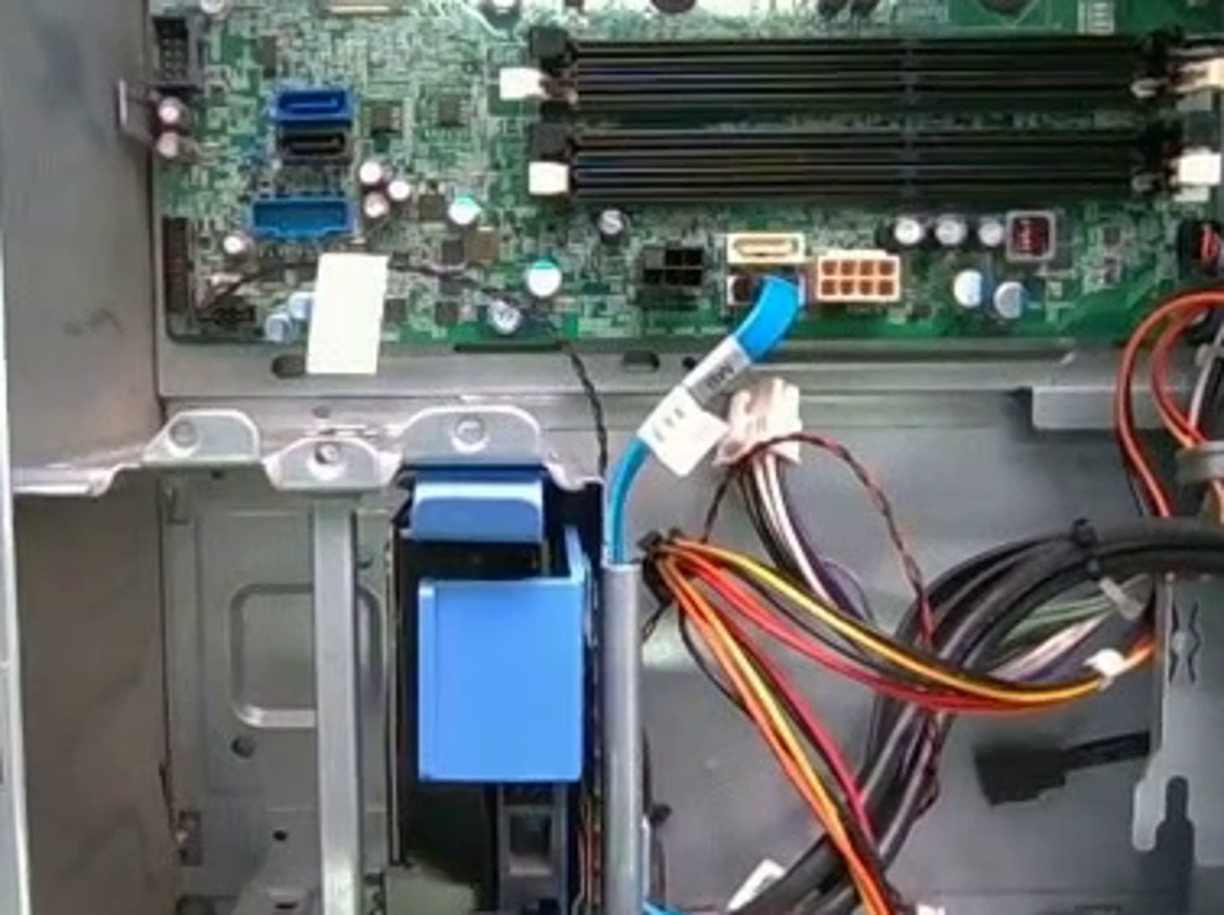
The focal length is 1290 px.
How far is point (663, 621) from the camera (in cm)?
32.0
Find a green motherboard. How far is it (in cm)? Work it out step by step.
Position in the image: (586, 1)
Edges: (157, 16), (1222, 16)
Span in the image = 1222 - 157 = 1065 px
Physical span: about 24.3 cm
Distance = focal length * physical span / span in the image = 1290 * 24.3 / 1065 = 29.4 cm
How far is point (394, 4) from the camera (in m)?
0.30
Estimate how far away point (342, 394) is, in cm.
31.3
